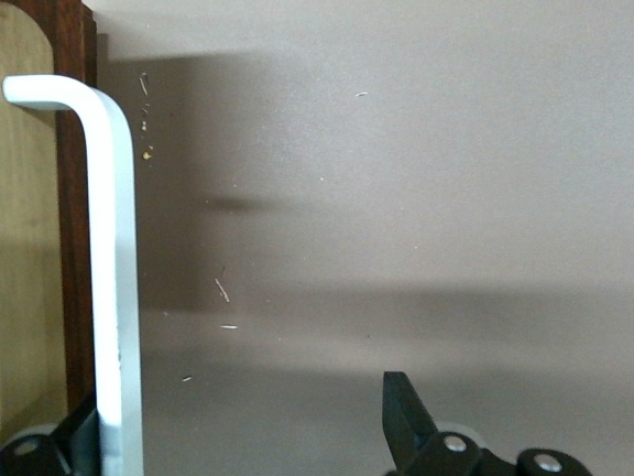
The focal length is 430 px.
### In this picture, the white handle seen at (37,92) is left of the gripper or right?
Left

